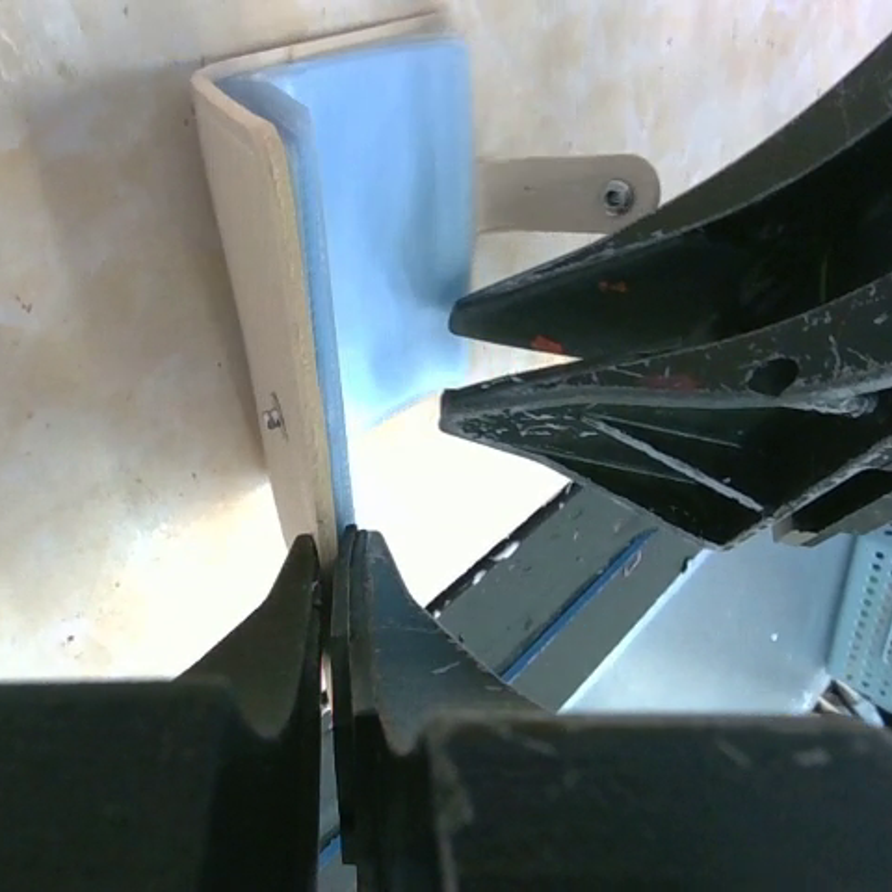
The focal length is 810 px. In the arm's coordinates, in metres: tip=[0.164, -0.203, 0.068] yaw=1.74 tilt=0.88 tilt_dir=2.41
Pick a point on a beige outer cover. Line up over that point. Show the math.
Beige outer cover: pixel (536, 190)
Spot straight below the gripper: (170, 460)
Offset right in the picture ≈ 0.111 m
Offset up in the picture ≈ 0.058 m
Picture right, in the arm's axes = (cos(yaw), sin(yaw)) = (cos(1.74), sin(1.74)) = (-0.168, 0.986)
Picture up, in the arm's axes = (-sin(yaw), cos(yaw)) = (-0.986, -0.168)
Move = offset right × picture right + offset up × picture up = 0.111 × (-0.168, 0.986) + 0.058 × (-0.986, -0.168) = (-0.076, 0.100) m
New position = tip + move = (0.164, -0.203) + (-0.076, 0.100) = (0.088, -0.103) m
Distance to move = √((-0.076)² + 0.100²) = 0.126 m
Lined up before moving (within 0.02 m)? 0.126 ≥ 0.02, so no
